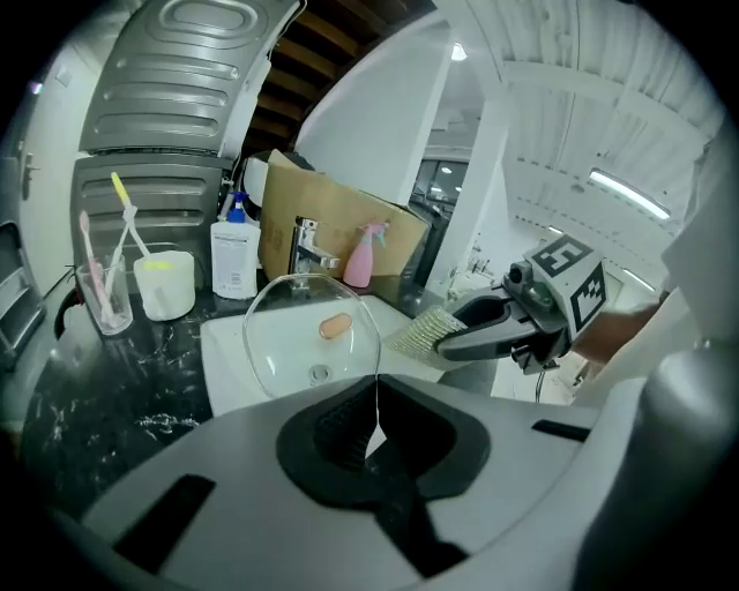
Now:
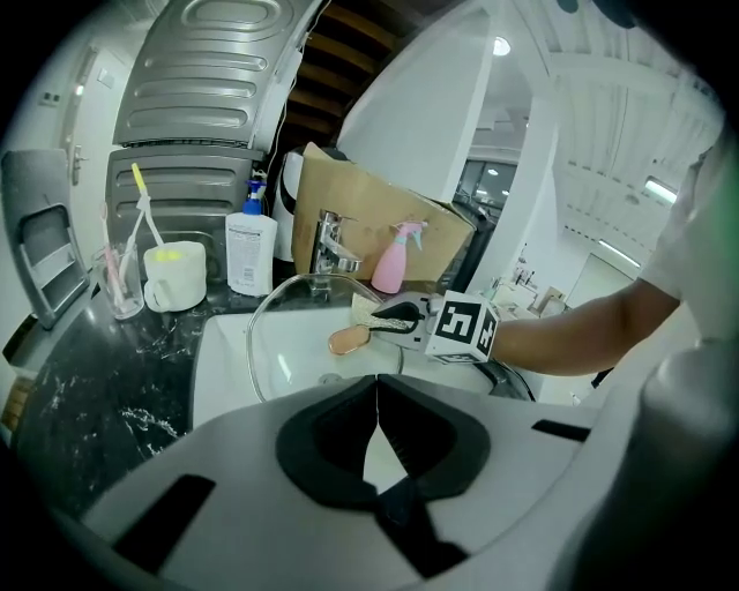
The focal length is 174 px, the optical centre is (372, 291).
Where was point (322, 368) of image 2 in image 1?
[311, 361]
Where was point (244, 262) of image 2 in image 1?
[231, 268]
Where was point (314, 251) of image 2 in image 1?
[292, 253]
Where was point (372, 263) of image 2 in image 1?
[342, 262]
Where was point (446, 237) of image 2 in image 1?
[406, 235]
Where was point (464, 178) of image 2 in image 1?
[420, 177]
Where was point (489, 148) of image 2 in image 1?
[442, 147]
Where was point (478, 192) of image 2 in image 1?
[433, 189]
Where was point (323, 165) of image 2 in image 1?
[294, 174]
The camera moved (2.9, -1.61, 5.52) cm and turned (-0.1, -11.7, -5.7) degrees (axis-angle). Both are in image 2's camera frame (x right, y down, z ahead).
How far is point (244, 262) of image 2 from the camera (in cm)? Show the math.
Match in image 1: (231, 268)
Lens distortion: too large to triangulate
Depth by eye ≈ 26.1 cm
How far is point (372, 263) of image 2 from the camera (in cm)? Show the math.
Match in image 1: (342, 262)
Lens distortion: small
With the camera's turn undone = (342, 262) rotated by (0.1, 11.7, 5.7) degrees = (381, 261)
Disparity in x = 381 - 372 = 9 px, too small to triangulate
Depth by eye ≈ 49.4 cm
